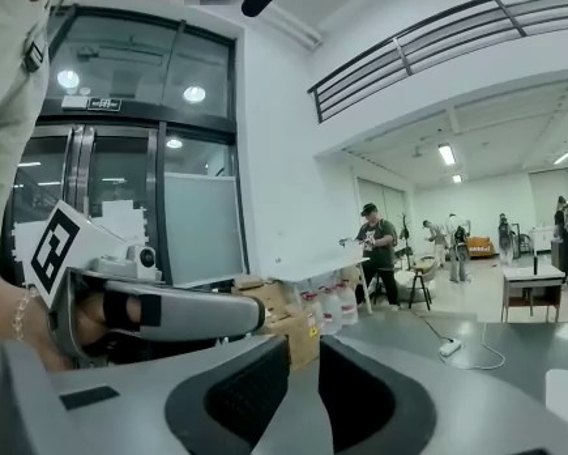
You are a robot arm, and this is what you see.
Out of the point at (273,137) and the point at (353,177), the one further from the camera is the point at (353,177).
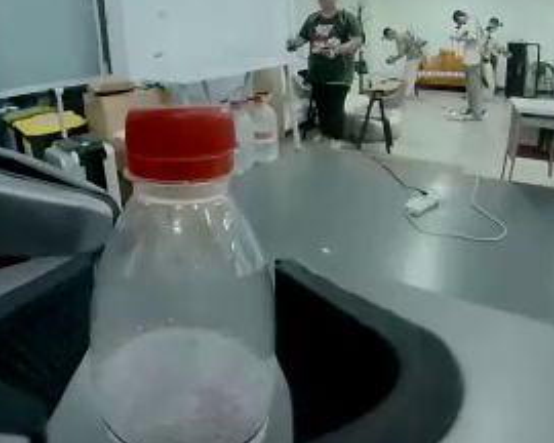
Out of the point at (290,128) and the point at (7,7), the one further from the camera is the point at (290,128).
